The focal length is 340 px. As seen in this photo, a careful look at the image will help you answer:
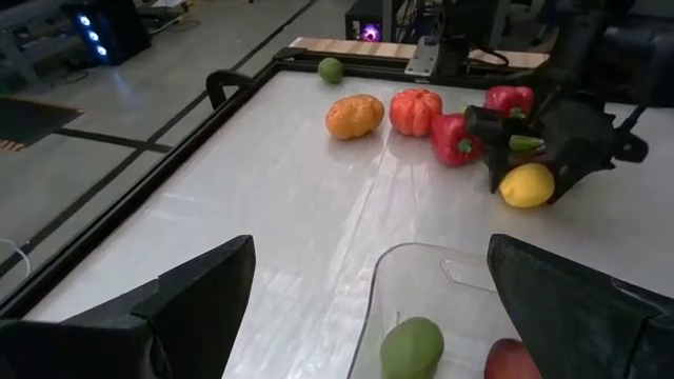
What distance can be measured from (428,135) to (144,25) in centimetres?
419.6

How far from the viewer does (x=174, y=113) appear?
2405mm

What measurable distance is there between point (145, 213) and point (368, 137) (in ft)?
1.11

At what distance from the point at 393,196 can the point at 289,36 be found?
10.866 ft

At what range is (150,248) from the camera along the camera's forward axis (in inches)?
16.16

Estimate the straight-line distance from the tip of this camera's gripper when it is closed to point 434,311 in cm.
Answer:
22.5

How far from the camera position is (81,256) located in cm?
40.3

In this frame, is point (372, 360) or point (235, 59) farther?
point (235, 59)

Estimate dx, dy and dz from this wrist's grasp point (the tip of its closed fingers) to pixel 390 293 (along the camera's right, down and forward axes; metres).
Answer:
(0.029, 0.060, 0.159)

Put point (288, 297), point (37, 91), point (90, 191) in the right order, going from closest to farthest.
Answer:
point (288, 297) → point (90, 191) → point (37, 91)

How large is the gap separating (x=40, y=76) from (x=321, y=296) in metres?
3.93

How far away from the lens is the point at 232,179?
494 mm

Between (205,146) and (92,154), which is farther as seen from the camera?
(92,154)

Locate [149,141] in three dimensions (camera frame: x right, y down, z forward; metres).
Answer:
(-1.226, -0.330, 2.172)

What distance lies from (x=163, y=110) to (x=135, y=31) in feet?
4.53

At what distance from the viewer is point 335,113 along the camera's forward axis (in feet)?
1.69

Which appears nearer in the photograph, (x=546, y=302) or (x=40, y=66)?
(x=546, y=302)

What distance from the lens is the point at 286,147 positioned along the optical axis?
538 millimetres

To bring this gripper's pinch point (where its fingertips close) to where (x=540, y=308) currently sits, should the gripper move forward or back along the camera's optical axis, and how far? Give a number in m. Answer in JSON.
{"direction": "back", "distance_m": 0.027}

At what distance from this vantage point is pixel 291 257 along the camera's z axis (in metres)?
0.39

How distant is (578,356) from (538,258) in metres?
0.02

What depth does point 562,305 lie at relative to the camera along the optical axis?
0.08 metres

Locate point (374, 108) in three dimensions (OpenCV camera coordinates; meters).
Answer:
(0.052, -0.128, 0.518)

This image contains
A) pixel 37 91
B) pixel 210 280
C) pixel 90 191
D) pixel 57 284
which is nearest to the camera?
pixel 210 280

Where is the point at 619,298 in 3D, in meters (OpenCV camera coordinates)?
(0.054, 0.020, 0.065)

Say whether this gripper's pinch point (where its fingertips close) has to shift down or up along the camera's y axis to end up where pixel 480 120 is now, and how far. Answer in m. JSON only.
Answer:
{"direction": "up", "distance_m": 0.096}

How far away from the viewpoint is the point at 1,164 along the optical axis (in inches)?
82.74
